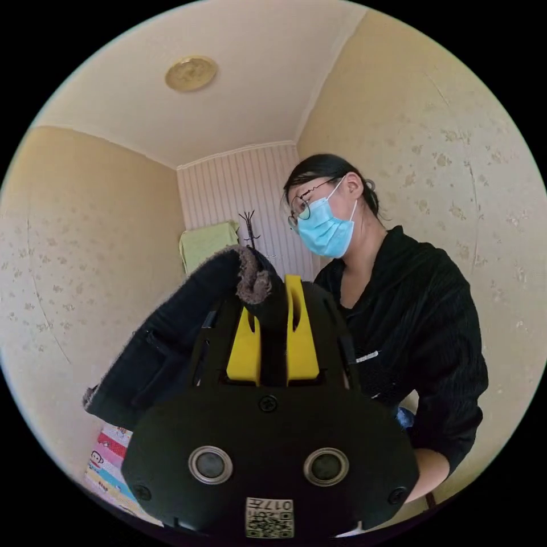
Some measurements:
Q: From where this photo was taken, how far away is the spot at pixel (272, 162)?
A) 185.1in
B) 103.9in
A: B
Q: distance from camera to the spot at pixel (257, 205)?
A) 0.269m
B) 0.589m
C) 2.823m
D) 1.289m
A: C
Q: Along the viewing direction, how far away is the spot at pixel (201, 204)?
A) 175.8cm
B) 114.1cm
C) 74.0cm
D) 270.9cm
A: D
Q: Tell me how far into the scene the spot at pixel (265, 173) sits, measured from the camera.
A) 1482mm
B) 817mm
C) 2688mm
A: C
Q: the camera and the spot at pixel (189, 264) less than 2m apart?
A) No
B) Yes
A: A
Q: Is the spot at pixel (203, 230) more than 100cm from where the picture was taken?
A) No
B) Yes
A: B
